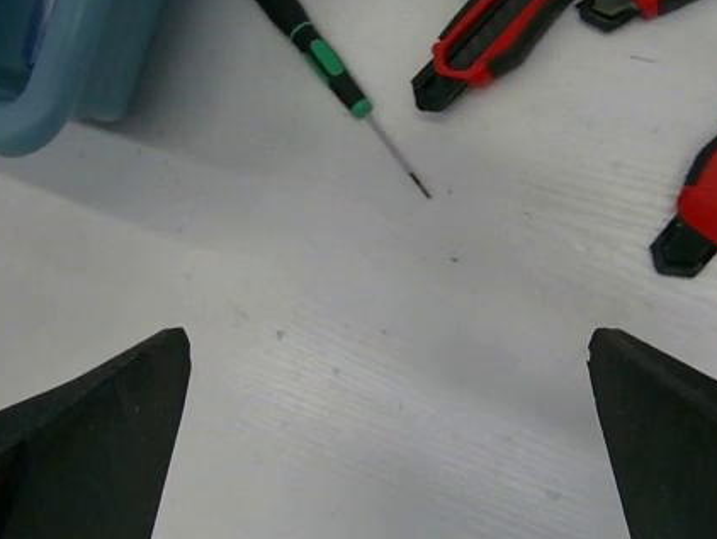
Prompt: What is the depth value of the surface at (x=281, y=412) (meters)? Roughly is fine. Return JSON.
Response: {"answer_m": 0.30}

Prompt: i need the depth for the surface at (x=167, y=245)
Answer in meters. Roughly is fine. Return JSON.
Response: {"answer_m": 0.33}

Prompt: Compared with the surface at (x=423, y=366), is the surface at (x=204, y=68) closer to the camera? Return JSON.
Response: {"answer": false}

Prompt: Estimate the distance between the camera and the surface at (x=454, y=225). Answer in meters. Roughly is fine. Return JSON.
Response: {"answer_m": 0.28}

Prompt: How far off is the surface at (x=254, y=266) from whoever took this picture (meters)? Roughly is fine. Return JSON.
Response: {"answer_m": 0.31}

